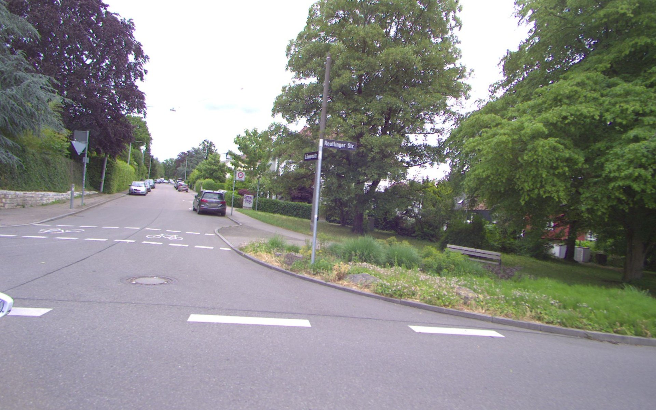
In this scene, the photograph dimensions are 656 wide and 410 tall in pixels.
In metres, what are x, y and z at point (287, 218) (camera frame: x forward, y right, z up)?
(26.64, -3.28, -0.31)

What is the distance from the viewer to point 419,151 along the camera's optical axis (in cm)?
1962

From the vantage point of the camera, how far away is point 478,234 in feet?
63.6

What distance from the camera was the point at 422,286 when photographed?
6.71 meters

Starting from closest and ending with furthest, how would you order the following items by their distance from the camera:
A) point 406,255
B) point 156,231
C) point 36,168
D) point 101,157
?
point 406,255 < point 156,231 < point 36,168 < point 101,157

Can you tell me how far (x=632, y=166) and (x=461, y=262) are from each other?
4.78 meters

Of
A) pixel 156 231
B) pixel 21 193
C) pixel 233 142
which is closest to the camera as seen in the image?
pixel 156 231

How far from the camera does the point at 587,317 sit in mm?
6005

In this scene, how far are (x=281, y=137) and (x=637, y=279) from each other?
2053 cm

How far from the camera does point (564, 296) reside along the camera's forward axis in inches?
254

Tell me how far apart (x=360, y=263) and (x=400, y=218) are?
1953 centimetres

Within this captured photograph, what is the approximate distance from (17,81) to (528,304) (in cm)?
2018

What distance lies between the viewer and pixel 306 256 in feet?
28.5

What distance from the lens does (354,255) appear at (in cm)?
858

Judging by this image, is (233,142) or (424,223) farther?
(233,142)

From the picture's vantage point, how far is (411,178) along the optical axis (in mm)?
23219

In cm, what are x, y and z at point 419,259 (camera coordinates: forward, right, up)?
(1002, 268, -128)

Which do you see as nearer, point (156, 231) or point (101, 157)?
point (156, 231)

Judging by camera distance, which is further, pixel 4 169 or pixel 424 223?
pixel 424 223

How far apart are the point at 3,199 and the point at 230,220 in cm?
1012

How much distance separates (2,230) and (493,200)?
15.8 m

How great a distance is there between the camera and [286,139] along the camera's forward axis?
74.2ft

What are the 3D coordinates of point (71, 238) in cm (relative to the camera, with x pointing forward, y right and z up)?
(926, -709, -63)
